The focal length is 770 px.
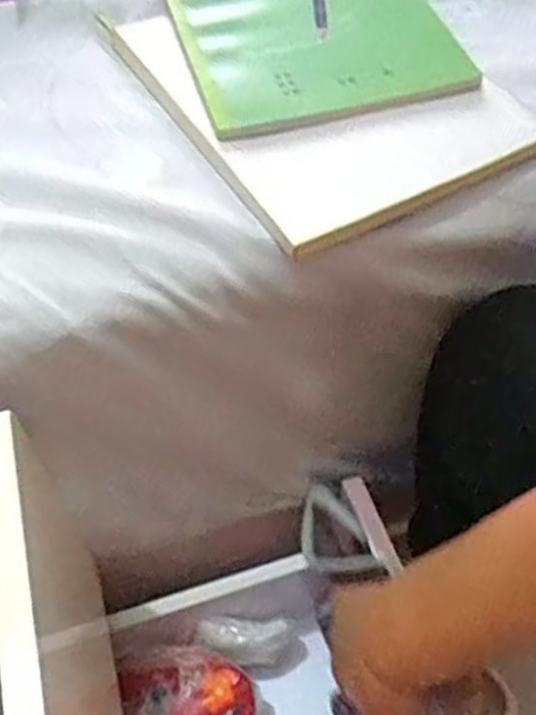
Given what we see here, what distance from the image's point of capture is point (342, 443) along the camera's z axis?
0.568 meters

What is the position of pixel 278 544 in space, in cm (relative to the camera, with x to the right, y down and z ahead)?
(0.8, 14.5, 59.2)

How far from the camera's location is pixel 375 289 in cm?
46.7

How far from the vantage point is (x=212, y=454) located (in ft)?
1.724

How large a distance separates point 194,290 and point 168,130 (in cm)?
12.3

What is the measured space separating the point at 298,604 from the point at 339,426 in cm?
17.3

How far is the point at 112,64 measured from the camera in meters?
0.536

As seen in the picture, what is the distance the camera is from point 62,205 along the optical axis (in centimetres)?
45.7

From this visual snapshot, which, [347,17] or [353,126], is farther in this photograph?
[347,17]

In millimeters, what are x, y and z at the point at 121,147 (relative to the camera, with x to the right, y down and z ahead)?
(-91, -131, 490)

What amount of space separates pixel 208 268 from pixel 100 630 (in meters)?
0.268

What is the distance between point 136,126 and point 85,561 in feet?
0.958

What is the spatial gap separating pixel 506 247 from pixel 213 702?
1.191ft

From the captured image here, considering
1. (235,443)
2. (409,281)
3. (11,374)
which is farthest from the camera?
(235,443)

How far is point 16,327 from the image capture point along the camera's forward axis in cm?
42.0

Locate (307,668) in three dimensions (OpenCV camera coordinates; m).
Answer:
(0.031, 0.250, 0.613)

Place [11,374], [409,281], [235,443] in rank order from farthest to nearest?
[235,443] > [409,281] > [11,374]

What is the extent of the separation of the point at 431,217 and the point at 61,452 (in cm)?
26.2

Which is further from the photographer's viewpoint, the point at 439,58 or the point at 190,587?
the point at 190,587

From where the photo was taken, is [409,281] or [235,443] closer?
[409,281]

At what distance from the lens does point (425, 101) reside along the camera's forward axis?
48.7cm

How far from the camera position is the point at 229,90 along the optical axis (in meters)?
0.500

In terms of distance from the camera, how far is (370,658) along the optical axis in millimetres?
438
